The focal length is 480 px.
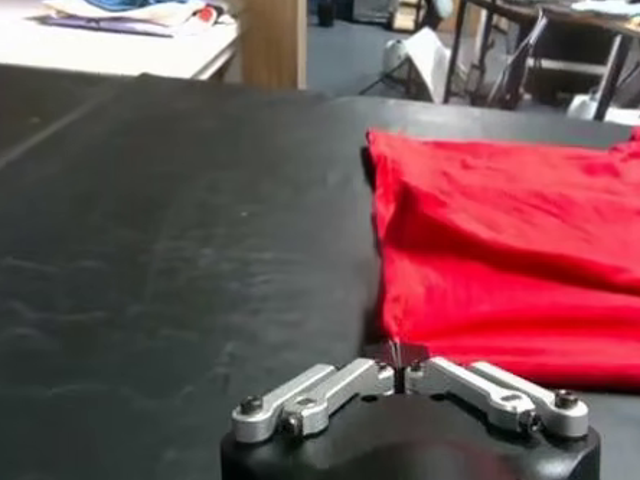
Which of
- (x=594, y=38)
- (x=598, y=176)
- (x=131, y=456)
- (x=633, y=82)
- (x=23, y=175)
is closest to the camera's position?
(x=131, y=456)

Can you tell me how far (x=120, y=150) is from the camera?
1.305ft

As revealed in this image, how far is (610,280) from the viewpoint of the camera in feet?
0.87

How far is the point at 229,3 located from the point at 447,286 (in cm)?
92.1

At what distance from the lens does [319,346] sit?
0.23 meters

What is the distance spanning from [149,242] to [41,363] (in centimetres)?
9.5

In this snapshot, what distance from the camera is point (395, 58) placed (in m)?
3.63

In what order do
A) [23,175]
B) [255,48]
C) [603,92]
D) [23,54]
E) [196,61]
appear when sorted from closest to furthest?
[23,175], [23,54], [196,61], [255,48], [603,92]

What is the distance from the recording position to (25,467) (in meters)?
0.17

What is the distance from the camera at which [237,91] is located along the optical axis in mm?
546

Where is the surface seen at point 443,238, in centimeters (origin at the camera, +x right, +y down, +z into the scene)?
(7.8, -0.1, 29.2)

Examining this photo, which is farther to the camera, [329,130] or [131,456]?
[329,130]

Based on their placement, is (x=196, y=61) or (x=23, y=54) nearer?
(x=23, y=54)

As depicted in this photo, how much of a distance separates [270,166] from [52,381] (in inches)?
9.04

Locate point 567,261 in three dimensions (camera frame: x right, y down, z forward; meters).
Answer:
(0.150, 0.013, 0.272)

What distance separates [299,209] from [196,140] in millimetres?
143

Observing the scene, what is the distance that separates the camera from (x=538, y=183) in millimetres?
379

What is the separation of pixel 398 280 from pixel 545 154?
0.868 feet

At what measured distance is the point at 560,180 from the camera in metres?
0.39

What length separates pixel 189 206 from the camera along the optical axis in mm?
330

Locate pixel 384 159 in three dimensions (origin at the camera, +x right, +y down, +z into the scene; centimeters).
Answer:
(5.5, -6.7, 39.3)

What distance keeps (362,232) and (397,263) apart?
44mm

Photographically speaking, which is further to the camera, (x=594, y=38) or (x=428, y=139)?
(x=594, y=38)
